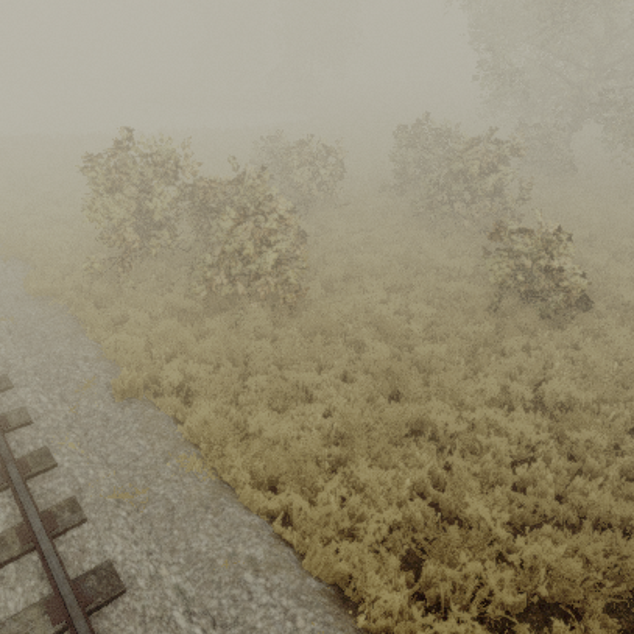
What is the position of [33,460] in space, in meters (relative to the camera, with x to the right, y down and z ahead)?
(-3.61, 1.81, 6.04)

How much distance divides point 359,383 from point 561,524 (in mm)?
3295

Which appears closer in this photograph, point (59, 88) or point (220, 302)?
point (220, 302)

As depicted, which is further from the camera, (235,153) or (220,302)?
(235,153)

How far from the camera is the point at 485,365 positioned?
904 cm

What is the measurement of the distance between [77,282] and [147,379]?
433cm

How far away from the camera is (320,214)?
16506 millimetres

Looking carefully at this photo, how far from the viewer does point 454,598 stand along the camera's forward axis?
5.62m

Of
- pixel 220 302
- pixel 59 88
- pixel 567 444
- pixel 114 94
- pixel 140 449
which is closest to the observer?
pixel 140 449

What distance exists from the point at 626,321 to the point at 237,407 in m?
7.97

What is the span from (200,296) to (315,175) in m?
7.75

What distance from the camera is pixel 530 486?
23.9 ft

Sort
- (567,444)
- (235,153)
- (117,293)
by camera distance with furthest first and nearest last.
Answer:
(235,153) > (117,293) > (567,444)

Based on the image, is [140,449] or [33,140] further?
[33,140]

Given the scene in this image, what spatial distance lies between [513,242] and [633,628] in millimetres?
7630

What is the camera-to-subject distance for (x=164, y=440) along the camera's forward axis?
22.5 ft

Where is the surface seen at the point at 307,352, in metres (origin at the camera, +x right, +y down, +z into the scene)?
(-0.22, 0.65, 9.34)

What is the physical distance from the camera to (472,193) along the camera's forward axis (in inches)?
622

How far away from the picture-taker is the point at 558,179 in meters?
21.9

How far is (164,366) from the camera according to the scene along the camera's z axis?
8.58 metres
